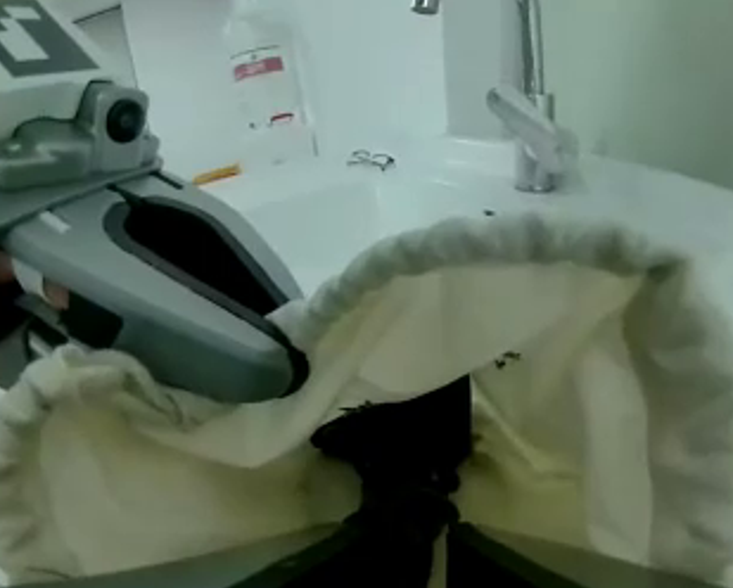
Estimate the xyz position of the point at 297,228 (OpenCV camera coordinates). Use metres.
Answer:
(-0.113, -0.107, 0.596)

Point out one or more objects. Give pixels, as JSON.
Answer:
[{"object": "hair dryer", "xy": [402, 458]}]

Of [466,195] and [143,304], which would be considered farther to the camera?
[466,195]

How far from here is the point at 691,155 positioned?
0.347 metres

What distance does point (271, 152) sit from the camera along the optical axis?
145.4 cm

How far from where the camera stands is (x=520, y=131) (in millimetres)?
313

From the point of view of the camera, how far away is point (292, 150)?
4.808 ft

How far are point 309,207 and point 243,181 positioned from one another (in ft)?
0.668

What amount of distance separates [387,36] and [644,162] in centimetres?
55.5

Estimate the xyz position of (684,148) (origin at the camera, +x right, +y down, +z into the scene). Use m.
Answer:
(0.404, -0.210, 0.354)

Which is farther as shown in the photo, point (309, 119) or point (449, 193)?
point (309, 119)

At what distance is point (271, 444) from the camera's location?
12.3cm

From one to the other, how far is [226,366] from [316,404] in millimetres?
31

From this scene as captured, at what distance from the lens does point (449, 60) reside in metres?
0.550

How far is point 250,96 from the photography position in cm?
137.1

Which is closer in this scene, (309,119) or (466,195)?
(466,195)

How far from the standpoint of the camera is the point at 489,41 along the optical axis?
1.798 feet

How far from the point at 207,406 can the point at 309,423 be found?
0.117ft
